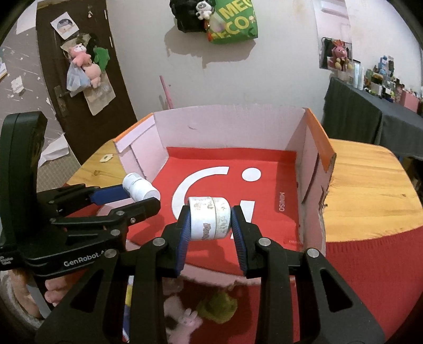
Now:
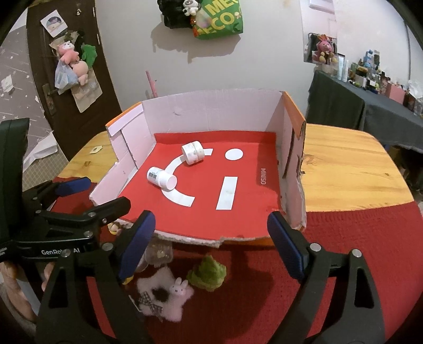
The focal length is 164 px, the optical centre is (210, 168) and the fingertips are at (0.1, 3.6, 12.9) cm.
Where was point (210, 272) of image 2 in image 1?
[220, 306]
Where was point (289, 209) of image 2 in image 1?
[307, 240]
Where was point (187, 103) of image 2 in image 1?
[203, 117]
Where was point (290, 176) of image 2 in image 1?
[311, 204]
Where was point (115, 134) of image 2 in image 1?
[124, 150]
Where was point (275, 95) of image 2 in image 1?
[297, 112]
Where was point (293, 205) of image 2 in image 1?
[311, 239]
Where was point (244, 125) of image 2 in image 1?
[263, 143]
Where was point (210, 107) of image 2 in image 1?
[227, 122]
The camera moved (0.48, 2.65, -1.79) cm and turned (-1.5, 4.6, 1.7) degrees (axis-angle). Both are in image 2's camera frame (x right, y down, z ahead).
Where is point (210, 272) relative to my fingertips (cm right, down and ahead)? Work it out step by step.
Match in image 1: (220, 306)
Lens distortion: too large to triangulate
Depth ≈ 13.2 cm
Right of the camera ≈ 0.0 cm
Down from the camera ≈ 9.7 cm
From the fingertips = (right, down, depth) - fingertips = (0.0, 9.7, 13.2) - (0.1, 3.6, 12.9) = (-0.1, 6.1, 0.3) cm
Is that point where the fingertips would close? no
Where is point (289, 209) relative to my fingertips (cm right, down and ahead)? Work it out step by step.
Match in image 1: (307, 240)
Lens distortion: too large to triangulate
Depth ≈ 17.5 cm
Right of the camera ≈ 9.5 cm
Down from the camera ≈ 4.8 cm
From the fingertips = (right, down, depth) - fingertips = (9.5, 4.8, 17.5) - (0.1, 3.6, 12.9) = (9.4, 1.2, 4.6) cm
Is that point where the fingertips would close? no
